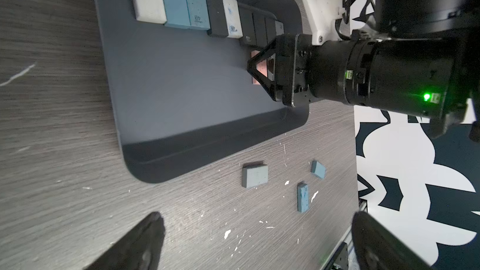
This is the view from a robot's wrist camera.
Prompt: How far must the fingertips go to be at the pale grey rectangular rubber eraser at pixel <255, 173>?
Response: about 19 centimeters

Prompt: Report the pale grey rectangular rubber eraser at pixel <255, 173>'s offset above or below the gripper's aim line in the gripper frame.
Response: down by 11 centimeters

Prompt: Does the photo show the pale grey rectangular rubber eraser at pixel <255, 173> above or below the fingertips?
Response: above

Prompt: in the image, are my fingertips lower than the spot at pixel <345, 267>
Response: no

